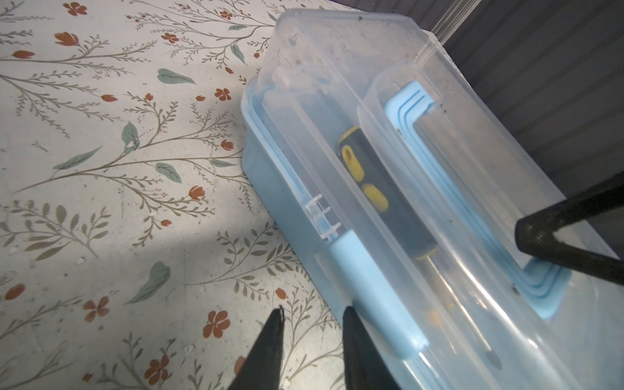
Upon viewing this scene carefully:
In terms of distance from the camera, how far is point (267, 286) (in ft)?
0.57

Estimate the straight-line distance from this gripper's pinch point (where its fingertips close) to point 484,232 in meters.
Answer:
0.09

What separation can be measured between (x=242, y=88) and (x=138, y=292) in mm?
203

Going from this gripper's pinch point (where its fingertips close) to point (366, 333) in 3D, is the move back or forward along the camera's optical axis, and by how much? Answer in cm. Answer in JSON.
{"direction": "back", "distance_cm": 1.8}

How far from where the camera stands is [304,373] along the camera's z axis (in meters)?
0.16

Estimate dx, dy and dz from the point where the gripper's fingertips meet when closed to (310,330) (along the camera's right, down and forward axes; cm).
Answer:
(-0.1, 4.9, 7.8)

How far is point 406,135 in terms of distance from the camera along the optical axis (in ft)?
0.34

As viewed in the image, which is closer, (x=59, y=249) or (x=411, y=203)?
(x=411, y=203)

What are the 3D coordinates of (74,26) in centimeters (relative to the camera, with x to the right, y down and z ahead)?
(-21.4, -14.1, 19.7)

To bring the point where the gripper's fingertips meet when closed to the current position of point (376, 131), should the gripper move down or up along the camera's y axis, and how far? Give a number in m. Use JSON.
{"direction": "up", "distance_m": 0.078}

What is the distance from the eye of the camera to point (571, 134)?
0.47 metres

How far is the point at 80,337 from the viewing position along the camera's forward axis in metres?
0.12

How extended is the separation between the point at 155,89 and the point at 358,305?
241mm

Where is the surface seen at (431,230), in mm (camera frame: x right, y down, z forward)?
(47, 13, 87)

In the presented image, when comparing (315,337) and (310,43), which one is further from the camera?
(315,337)

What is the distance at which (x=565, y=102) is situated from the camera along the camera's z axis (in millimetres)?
470

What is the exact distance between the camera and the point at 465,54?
0.61 m

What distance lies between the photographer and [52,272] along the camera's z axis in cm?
12.9

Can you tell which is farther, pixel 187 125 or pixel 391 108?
pixel 187 125

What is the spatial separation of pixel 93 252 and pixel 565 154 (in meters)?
0.79

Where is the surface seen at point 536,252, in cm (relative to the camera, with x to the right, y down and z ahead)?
(11.2, 2.7, 11.0)

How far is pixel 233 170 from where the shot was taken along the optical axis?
0.20 metres

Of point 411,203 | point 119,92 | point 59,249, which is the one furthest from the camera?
point 119,92

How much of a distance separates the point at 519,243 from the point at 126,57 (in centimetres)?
32.9

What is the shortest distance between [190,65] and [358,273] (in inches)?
10.20

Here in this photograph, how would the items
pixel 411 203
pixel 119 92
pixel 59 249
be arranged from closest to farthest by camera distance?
pixel 411 203
pixel 59 249
pixel 119 92
